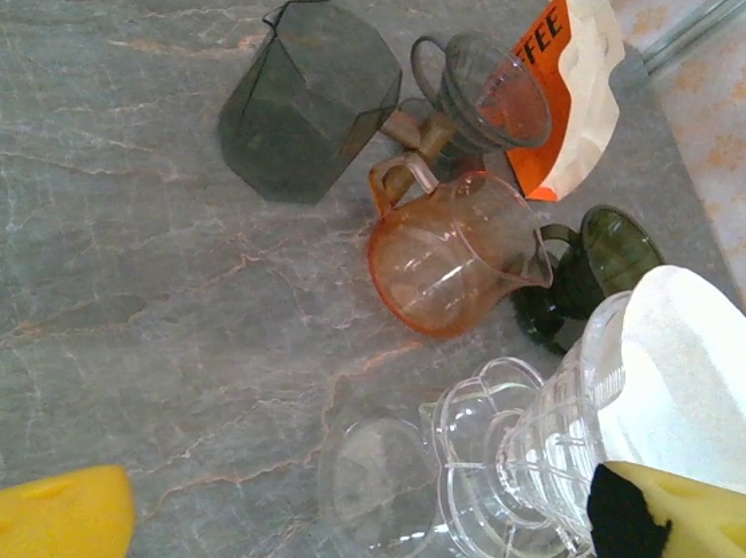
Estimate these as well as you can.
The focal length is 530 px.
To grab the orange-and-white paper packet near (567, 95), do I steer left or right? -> right
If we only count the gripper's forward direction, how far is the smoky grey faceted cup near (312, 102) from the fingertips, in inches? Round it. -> 9
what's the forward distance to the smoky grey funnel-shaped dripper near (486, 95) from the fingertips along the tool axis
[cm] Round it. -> 40
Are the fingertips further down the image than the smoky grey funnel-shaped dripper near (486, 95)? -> yes
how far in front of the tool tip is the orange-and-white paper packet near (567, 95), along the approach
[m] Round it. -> 0.40
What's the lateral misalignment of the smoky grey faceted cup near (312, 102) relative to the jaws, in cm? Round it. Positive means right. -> -3
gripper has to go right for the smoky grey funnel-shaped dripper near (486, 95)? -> yes
